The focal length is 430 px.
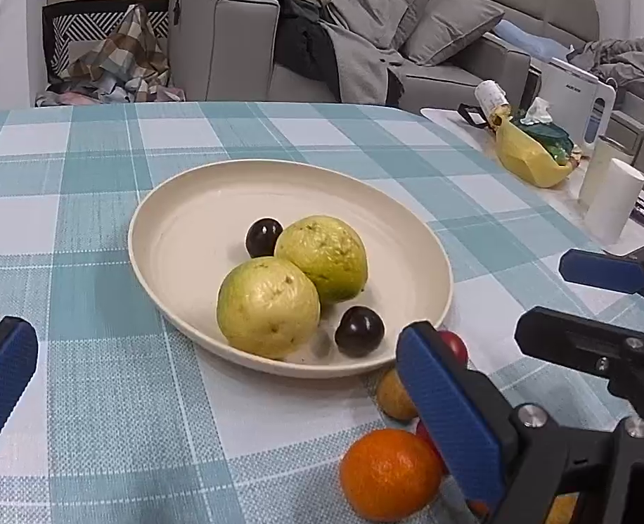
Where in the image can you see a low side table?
(446, 117)

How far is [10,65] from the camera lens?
1009 millimetres

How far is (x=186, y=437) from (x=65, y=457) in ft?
0.20

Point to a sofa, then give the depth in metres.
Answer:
(226, 43), 1.174 metres

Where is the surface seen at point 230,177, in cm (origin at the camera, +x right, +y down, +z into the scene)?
(-7.9, -7.3, 36.6)

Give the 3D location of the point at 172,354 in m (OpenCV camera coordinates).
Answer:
(-0.084, 0.055, 0.237)

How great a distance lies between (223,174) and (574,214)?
0.75 meters

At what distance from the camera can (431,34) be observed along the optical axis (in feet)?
5.35

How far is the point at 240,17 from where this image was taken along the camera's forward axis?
114.0 cm

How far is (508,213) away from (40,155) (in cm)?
52.6

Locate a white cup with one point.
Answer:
(615, 202)

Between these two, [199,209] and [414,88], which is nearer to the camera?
[199,209]

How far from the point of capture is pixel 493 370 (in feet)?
0.92

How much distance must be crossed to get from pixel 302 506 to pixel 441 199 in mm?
360

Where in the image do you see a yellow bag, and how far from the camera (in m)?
[527, 160], 0.824 m

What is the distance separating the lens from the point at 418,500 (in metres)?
0.17

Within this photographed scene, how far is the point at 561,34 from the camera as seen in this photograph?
2573mm

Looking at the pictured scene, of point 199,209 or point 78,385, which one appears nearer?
point 78,385

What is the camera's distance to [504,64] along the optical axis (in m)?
1.69

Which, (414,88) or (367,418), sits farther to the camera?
(414,88)

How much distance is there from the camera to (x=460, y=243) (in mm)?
401
